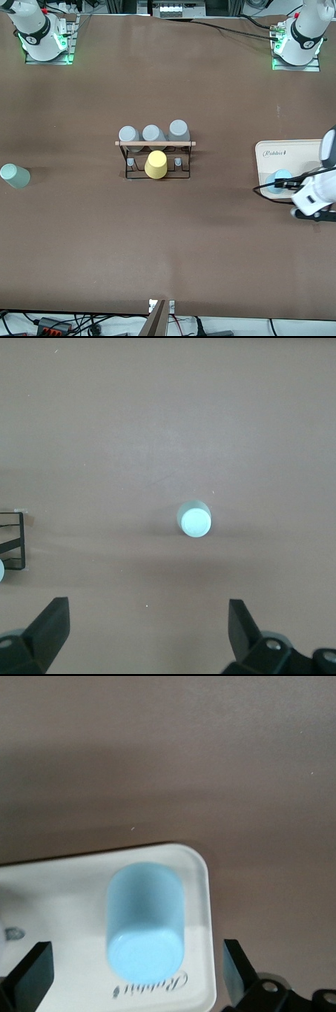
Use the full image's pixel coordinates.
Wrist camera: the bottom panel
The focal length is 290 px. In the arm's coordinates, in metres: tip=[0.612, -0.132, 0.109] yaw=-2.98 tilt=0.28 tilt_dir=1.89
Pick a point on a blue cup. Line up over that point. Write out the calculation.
Blue cup: at (144, 927)
Spot straight below the gripper: (139, 911)
Gap right in the image ≈ 0.003 m
Gap up in the image ≈ -0.006 m
Image right, in the arm's axes = (cos(yaw), sin(yaw)) = (cos(-2.98), sin(-2.98)) = (-0.987, -0.161)
Image up, in the arm's axes = (-sin(yaw), cos(yaw)) = (0.161, -0.987)
Move = gap right × image right + gap up × image up = 0.003 × (-0.987, -0.161) + (-0.006) × (0.161, -0.987) = (-0.004, 0.005) m
Goal = tip + move = (0.612, -0.132) + (-0.004, 0.005) = (0.608, -0.127) m
Length of the move = √((-0.004)² + 0.005²) = 0.006 m
Lined up before moving (within 0.02 m)? 0.006 < 0.02, so yes
